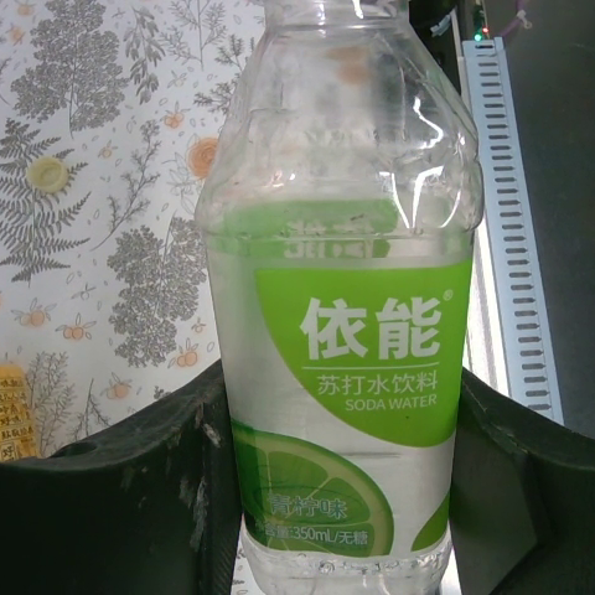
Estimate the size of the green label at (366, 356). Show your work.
Physical size ≈ 3.5 cm
Edges: (285, 360), (461, 352)
Size in the image = √((461 - 285)² + (360 - 352)²) = 176 px
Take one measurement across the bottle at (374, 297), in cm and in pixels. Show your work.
Physical size ≈ 4.9 cm
Edges: (213, 297), (467, 297)
Size in the image = 467 - 213 = 254 px
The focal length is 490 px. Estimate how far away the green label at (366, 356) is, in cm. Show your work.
Depth = focal length × physical size / size in the image = 490 × 3.5 / 176 = 9.7 cm
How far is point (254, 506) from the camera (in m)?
0.11
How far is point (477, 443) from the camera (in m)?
0.09
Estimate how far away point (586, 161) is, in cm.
43.9
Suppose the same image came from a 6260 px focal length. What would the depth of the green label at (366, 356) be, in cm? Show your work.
Depth = focal length × physical size / size in the image = 6260 × 3.5 / 176 = 124.5 cm
